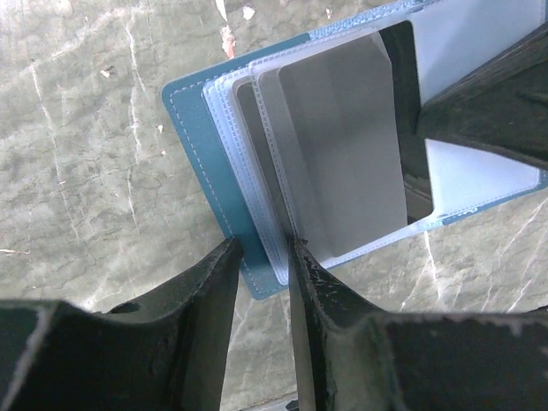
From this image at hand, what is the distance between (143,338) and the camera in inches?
1.91

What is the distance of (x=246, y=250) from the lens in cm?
15.6

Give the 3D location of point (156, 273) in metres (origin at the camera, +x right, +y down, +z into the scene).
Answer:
(-0.051, 0.030, 0.152)

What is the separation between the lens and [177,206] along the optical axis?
0.469 feet

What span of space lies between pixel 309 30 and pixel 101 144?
0.291ft

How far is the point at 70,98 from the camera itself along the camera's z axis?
12.0cm

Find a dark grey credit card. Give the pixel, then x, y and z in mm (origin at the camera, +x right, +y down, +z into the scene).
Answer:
(408, 123), at (57, -35, 145)

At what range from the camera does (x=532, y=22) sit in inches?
5.56

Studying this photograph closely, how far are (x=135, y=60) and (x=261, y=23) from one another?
1.83 inches

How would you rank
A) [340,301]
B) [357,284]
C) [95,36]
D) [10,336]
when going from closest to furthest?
[10,336] → [340,301] → [95,36] → [357,284]

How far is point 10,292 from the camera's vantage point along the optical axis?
14.0 cm

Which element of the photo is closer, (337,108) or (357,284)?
(337,108)

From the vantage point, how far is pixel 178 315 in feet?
0.211

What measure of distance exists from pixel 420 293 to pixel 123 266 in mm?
156

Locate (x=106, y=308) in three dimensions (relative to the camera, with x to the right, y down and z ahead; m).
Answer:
(-0.074, 0.046, 0.153)

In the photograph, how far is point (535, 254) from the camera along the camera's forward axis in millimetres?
206

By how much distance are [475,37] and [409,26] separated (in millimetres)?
30

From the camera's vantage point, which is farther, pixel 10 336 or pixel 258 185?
pixel 258 185
